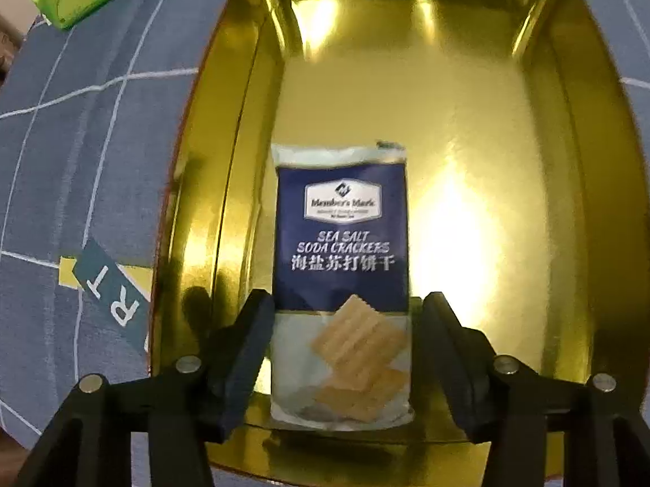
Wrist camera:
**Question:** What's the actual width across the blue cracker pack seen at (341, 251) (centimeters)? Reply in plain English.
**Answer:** The blue cracker pack seen at (341, 251) is approximately 5.1 centimeters in width.

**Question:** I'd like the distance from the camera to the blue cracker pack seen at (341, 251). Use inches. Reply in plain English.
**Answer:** From where the picture was taken, the blue cracker pack seen at (341, 251) is about 5.1 inches away.

